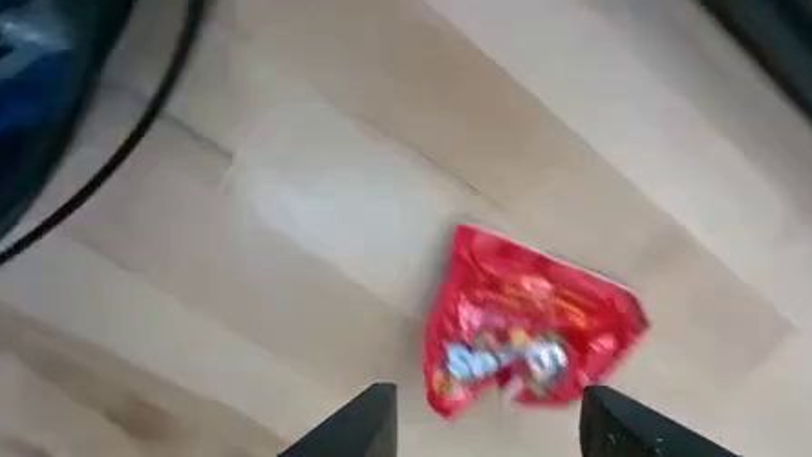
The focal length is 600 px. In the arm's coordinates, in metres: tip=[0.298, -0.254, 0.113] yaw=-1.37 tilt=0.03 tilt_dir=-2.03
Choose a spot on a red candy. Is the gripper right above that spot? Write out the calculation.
Red candy: at (531, 346)
Where the gripper would land: (472, 257)
Gap right in the picture ~ 0.021 m
Gap up in the picture ~ -0.031 m
Picture right, in the arm's axes = (cos(yaw), sin(yaw)) = (cos(-1.37), sin(-1.37)) = (0.199, -0.980)
Picture up, in the arm's axes = (-sin(yaw), cos(yaw)) = (0.980, 0.199)
Move = gap right * picture right + gap up * picture up = 0.021 * (0.199, -0.980) + (-0.031) * (0.980, 0.199) = (-0.026, -0.027) m
Goal = tip + move = (0.298, -0.254) + (-0.026, -0.027) = (0.272, -0.281) m
Distance to move = sqrt((-0.026)**2 + (-0.027)**2) = 0.037 m
Lined up (within 0.02 m)? 0.037 >= 0.02, so no
